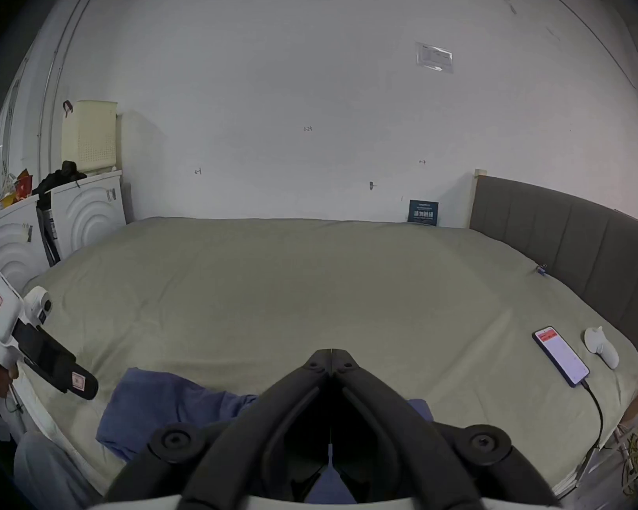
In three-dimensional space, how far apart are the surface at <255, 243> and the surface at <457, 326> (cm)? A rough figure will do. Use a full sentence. The distance of the surface at <255, 243> from the surface at <457, 326> is about 66 centimeters.
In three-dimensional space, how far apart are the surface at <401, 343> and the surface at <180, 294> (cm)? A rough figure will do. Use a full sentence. The distance of the surface at <401, 343> from the surface at <180, 294> is about 48 centimeters.
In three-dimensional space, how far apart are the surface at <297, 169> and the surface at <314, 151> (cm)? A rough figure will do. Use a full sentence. The distance of the surface at <297, 169> from the surface at <314, 151> is about 13 centimeters.
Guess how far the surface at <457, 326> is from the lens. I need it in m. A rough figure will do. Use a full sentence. The surface at <457, 326> sits 0.36 meters from the camera.
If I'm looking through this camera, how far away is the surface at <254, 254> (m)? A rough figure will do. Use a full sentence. Along the camera's viewing axis, the surface at <254, 254> is 0.68 meters out.
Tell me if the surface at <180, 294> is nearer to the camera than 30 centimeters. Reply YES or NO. NO
